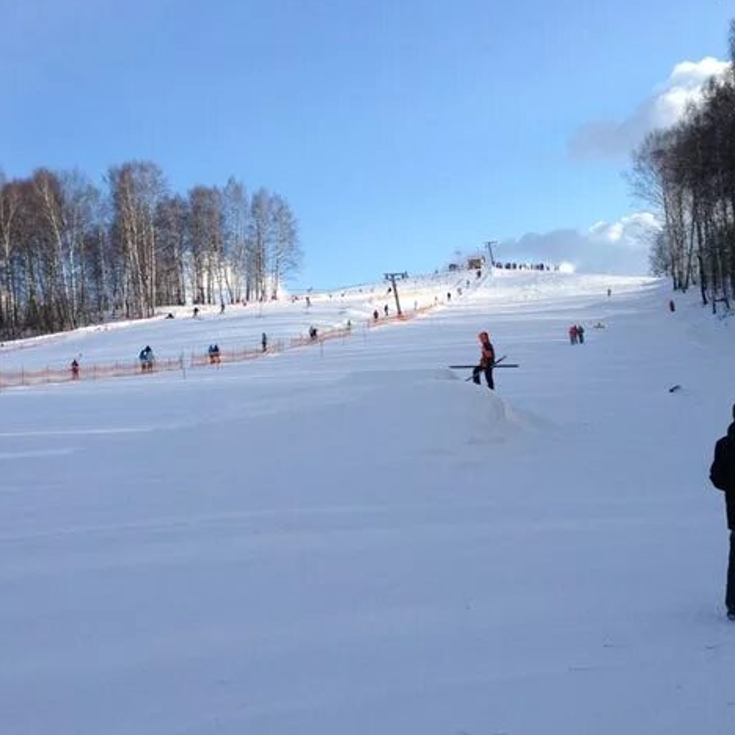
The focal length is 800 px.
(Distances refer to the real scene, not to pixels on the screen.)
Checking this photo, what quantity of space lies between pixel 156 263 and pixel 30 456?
64.9m

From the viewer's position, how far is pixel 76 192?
205 ft

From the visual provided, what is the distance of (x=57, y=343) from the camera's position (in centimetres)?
5069

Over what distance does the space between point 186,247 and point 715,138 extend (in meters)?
55.4

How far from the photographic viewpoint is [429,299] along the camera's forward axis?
250 feet

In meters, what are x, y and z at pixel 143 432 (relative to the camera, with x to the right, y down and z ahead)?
(-3.80, 1.10, 13.59)

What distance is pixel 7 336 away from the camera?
6301cm

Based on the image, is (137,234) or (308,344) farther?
(137,234)

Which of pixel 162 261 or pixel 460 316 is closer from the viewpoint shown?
pixel 460 316

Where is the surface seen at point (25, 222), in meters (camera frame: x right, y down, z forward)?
(-25.60, -10.90, 59.91)

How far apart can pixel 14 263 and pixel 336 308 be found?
85.0 feet

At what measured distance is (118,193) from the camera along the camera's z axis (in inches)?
2518

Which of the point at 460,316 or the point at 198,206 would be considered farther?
the point at 198,206

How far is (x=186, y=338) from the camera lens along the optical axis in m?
47.8

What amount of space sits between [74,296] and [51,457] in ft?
183

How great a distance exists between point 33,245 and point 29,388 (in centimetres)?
4172

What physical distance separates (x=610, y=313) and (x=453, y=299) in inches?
945

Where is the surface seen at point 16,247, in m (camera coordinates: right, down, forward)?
(-27.03, -9.26, 61.58)

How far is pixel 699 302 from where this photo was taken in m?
47.5

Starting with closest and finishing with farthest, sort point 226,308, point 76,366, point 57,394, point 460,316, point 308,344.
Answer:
point 57,394, point 76,366, point 308,344, point 460,316, point 226,308

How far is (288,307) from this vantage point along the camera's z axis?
221ft

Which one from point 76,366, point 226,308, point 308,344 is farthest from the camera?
point 226,308

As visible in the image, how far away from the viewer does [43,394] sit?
68.0 ft
